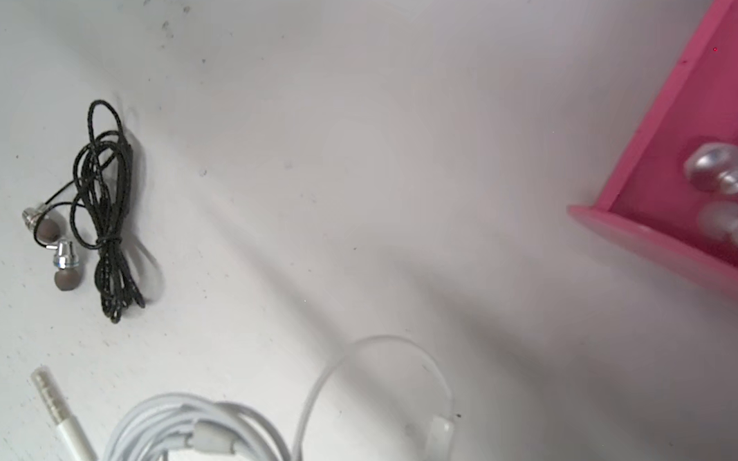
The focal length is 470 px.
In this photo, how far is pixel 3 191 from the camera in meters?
0.23

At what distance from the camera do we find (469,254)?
22.1 centimetres

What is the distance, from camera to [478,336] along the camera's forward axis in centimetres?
21.1

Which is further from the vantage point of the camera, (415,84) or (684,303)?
(415,84)

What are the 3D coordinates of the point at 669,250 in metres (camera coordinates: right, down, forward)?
(0.102, 0.007, 0.186)

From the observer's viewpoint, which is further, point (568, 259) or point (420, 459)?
point (568, 259)

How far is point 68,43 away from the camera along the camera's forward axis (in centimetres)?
26.1

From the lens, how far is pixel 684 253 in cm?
18.4

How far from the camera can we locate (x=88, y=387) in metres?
0.20

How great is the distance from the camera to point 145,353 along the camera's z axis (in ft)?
0.69

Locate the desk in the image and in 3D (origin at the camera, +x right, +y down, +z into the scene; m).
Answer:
(405, 134), at (0.016, -0.043, 0.238)

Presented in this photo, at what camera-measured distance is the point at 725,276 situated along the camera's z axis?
0.18 metres

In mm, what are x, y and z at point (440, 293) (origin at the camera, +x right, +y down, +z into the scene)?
(30, 27, 217)

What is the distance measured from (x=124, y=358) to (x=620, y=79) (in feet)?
0.87

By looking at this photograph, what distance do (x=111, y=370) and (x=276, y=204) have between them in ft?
0.37

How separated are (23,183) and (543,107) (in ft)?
0.91

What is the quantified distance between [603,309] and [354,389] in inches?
4.24
